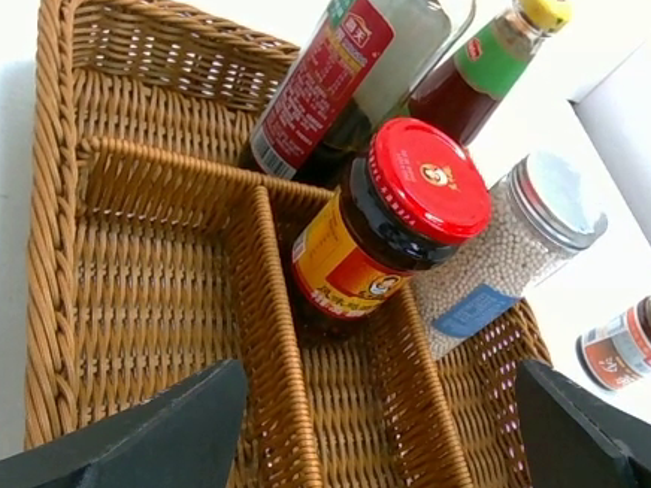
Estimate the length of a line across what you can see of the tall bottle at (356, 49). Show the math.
Real size ≈ 5.7 cm
Edges: (318, 26), (414, 84)
Apparent size = √((414 - 318)² + (84 - 26)²) = 112 px
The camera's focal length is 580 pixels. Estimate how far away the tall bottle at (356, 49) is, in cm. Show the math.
Depth = focal length · real size / apparent size = 580 · 5.7 / 112 = 29.5 cm
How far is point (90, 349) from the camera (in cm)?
27.0
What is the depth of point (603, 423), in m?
0.097
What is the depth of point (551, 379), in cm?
12.3
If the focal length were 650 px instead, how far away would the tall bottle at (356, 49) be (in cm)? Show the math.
Depth = focal length · real size / apparent size = 650 · 5.7 / 112 = 33.1 cm
